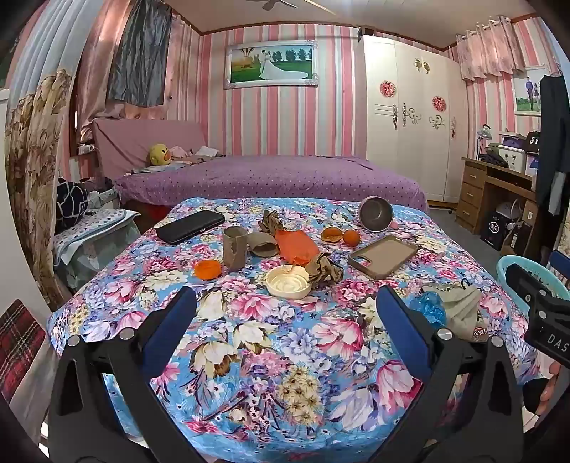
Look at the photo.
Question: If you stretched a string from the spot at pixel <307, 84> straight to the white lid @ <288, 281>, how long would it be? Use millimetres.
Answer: Roughly 3090 mm.

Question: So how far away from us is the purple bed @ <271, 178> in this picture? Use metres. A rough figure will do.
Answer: Roughly 1.17 m.

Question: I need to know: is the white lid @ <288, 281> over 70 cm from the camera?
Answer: No.

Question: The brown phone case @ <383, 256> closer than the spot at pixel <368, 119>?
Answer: Yes.

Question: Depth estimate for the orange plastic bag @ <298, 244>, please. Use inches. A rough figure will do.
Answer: Roughly 15 in.

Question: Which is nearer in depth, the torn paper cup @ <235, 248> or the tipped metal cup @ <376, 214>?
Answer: The torn paper cup.

